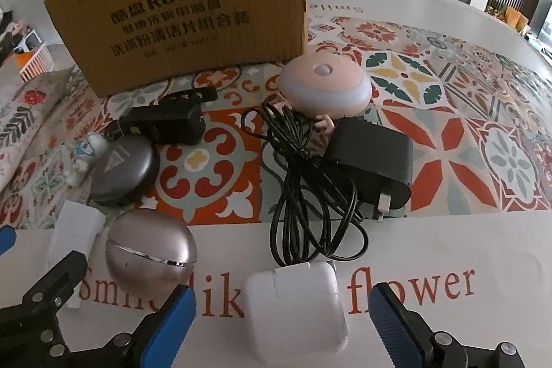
Looking at the black power adapter at pixel (371, 163) and the white cube adapter at pixel (297, 310), the one further back is the black power adapter.
The real-world width of the white cube adapter at pixel (297, 310) is close to 4.2 cm.
